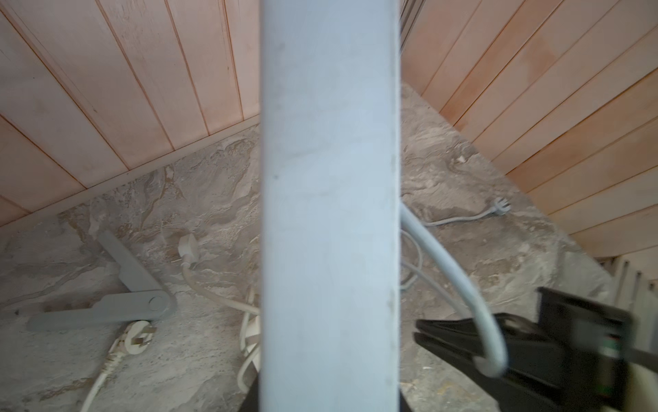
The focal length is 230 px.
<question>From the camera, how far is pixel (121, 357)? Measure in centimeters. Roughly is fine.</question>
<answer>27 centimeters</answer>
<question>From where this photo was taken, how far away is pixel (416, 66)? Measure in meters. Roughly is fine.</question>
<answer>0.63 meters</answer>
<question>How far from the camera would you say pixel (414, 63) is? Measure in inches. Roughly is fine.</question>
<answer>25 inches</answer>
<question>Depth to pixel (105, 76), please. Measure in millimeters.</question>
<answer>275 millimeters</answer>
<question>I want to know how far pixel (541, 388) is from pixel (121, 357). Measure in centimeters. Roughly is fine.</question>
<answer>39 centimeters</answer>
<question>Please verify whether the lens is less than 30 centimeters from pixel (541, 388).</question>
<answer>Yes</answer>
